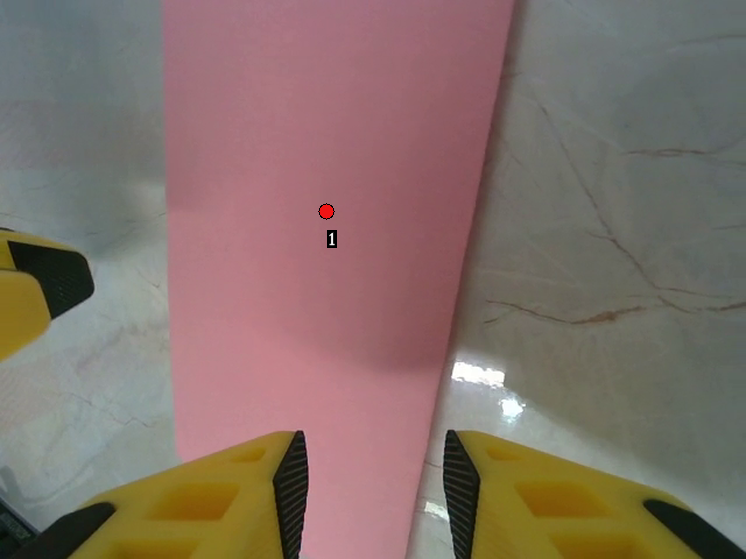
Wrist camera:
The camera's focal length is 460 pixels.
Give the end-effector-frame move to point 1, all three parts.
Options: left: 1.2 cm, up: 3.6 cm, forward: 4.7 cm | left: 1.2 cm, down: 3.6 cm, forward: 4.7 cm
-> left: 1.2 cm, up: 3.6 cm, forward: 4.7 cm
